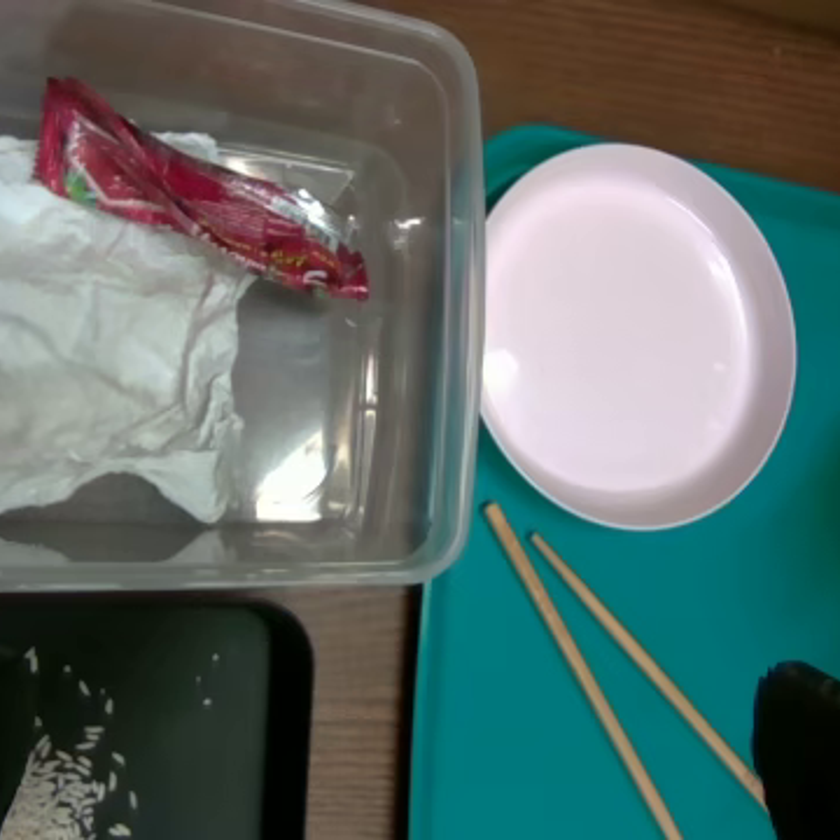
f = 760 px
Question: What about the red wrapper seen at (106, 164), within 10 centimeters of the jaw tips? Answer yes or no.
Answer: No.

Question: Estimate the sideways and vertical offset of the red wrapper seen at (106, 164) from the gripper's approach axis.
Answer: 10.9 centimeters left; 3.5 centimeters up.

